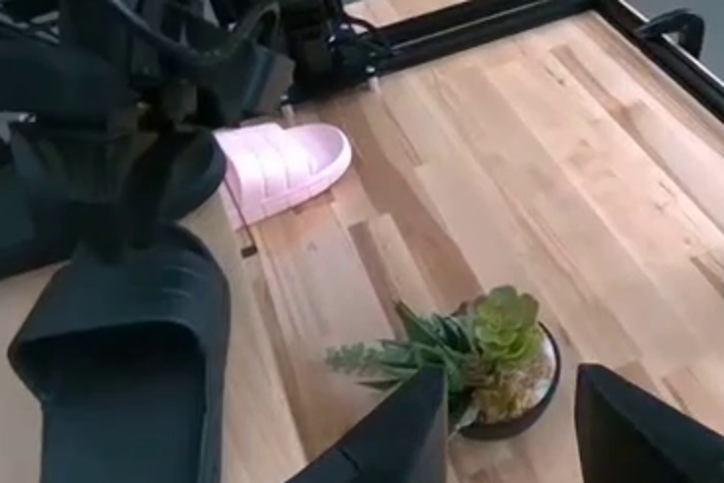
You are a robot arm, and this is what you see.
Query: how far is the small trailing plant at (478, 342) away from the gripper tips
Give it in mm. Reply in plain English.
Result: My estimate: 343mm.
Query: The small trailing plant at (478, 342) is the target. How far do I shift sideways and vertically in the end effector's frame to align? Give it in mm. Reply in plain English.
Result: Move the gripper 3mm right and 143mm down.
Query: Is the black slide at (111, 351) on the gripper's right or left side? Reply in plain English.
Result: Pretty sure it's left.
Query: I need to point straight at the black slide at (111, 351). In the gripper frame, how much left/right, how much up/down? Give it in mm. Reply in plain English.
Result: It's 218mm left and 118mm down.
